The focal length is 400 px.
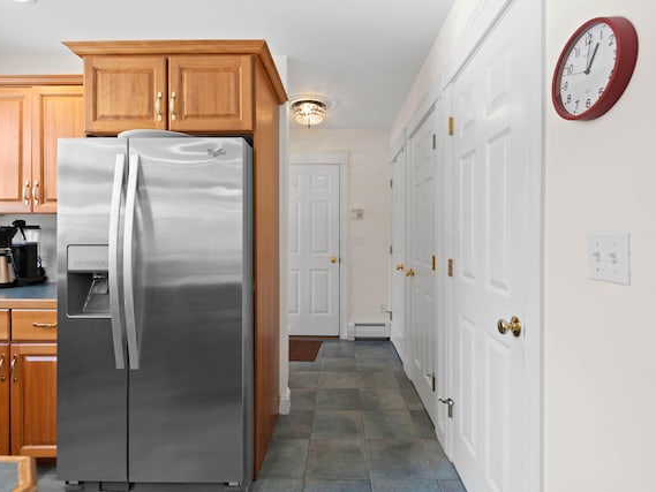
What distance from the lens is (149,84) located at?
1.99 metres

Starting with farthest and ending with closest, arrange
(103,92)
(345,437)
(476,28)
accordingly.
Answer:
(345,437)
(103,92)
(476,28)

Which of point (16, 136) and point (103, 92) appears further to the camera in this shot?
point (16, 136)

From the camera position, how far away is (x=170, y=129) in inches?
78.3

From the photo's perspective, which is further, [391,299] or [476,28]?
[391,299]

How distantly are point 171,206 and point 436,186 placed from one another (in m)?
1.48

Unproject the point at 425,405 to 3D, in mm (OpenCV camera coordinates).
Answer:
(682, 1104, 2743)

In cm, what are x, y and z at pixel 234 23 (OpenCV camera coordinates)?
(-54, -129, 231)

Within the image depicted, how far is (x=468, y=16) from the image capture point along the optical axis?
1.83m

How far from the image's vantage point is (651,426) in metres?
0.77

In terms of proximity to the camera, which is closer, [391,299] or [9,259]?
[9,259]

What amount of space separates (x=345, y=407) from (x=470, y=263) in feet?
5.12

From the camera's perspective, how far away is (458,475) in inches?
79.2

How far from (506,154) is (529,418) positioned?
2.94 ft

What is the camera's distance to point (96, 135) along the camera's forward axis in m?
2.05

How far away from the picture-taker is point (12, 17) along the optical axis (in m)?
2.25

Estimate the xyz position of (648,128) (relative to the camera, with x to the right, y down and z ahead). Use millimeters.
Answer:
(641, -235, 780)

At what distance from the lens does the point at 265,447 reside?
2.20m

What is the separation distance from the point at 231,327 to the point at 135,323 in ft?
1.36

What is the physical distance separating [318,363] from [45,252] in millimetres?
2367

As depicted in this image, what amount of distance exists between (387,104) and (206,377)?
2.88 metres

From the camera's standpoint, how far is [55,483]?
2030mm

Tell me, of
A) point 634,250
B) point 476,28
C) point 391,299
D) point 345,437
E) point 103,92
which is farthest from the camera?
point 391,299
